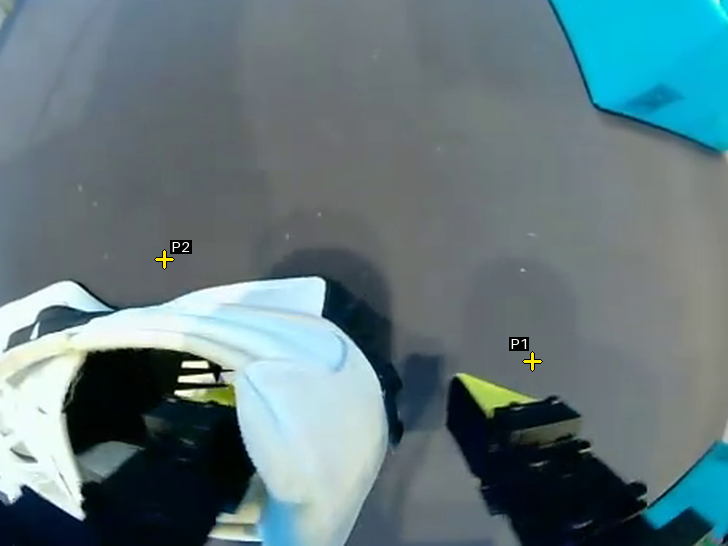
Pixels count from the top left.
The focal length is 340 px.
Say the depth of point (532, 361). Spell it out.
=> eighteen centimetres
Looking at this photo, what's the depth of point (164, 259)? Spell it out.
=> sixteen centimetres
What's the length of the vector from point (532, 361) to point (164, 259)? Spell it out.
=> twenty-two centimetres
